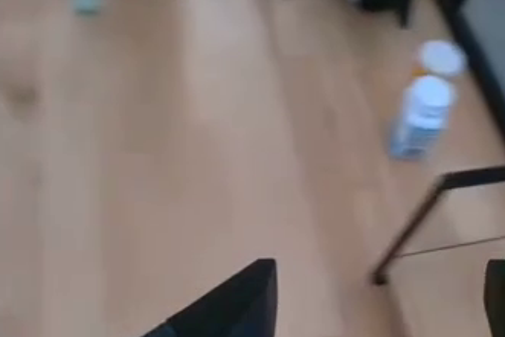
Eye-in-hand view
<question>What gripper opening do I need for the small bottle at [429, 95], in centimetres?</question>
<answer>4.5 centimetres.</answer>
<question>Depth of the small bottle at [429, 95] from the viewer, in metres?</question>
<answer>0.465 metres.</answer>
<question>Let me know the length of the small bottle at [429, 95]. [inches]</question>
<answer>3.4 inches.</answer>
